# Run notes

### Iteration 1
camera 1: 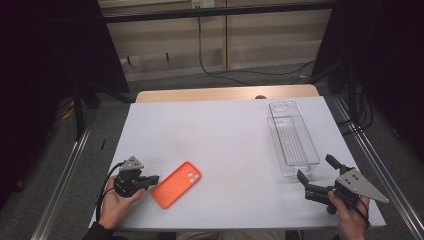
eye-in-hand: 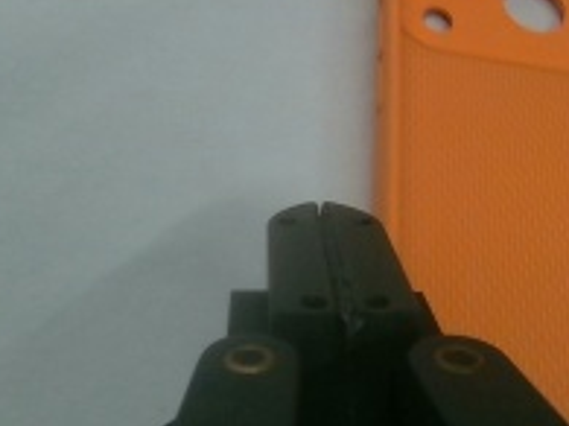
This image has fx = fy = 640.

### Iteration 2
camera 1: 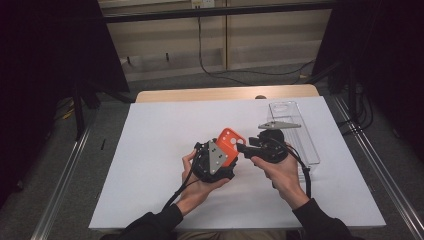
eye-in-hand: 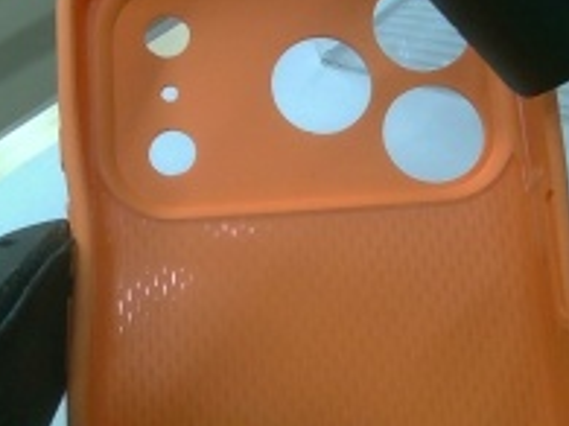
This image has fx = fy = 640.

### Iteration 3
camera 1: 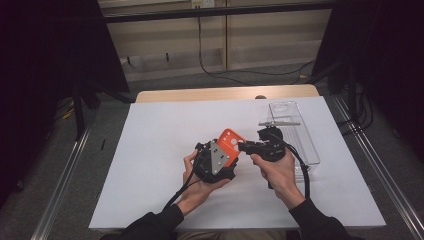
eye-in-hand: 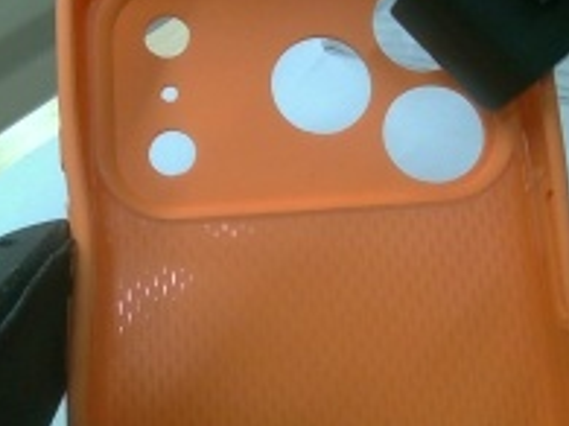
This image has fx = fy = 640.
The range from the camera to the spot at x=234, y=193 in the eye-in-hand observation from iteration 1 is 13.5 cm.
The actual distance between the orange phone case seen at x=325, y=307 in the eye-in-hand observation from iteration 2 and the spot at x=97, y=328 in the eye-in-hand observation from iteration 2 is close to 3.2 cm.
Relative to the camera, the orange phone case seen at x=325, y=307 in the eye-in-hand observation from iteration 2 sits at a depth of 9.1 cm.
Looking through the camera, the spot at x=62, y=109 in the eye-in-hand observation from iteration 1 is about 13.7 cm away.
